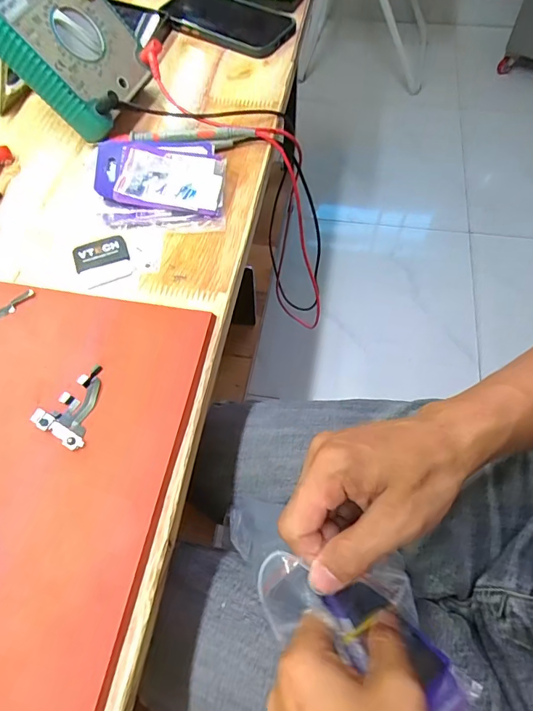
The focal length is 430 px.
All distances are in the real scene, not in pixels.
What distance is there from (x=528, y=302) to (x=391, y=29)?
1.40m

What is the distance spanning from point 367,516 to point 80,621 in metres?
0.15

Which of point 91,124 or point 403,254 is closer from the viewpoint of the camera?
point 91,124

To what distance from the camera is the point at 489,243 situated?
1.27 meters

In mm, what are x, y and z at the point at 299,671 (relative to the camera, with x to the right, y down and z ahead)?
(16, 155, 213)

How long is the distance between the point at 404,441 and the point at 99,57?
39.8 cm

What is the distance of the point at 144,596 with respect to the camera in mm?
224

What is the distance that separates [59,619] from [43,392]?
12.5 cm

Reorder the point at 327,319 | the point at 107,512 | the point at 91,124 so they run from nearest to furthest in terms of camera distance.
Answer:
the point at 107,512 → the point at 91,124 → the point at 327,319

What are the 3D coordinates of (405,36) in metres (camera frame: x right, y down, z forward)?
(0.602, -1.377, 1.877)

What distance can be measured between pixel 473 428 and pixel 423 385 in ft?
3.75

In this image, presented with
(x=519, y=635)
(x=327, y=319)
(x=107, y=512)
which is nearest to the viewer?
(x=107, y=512)

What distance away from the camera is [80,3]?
14.46 inches

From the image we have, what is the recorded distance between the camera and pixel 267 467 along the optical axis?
1.240 ft

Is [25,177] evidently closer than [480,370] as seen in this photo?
Yes

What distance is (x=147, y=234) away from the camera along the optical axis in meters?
0.34

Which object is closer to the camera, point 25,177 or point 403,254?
point 25,177

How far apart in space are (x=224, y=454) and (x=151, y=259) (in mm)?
181

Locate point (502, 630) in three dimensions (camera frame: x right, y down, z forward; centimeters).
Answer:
(16.9, 19.7, 31.1)

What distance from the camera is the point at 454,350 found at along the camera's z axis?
125.4 centimetres

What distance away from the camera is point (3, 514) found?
234 millimetres

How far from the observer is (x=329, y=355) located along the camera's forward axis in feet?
4.23

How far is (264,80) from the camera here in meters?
0.44
